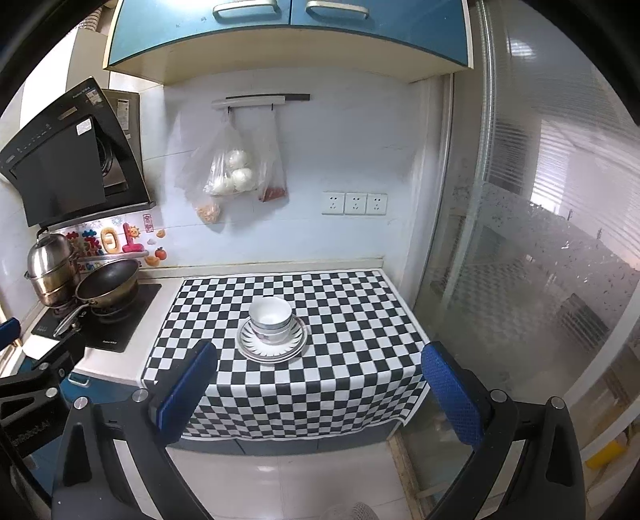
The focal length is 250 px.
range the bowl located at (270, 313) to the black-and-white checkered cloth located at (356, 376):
295 mm.
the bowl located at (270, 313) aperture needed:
116 mm.
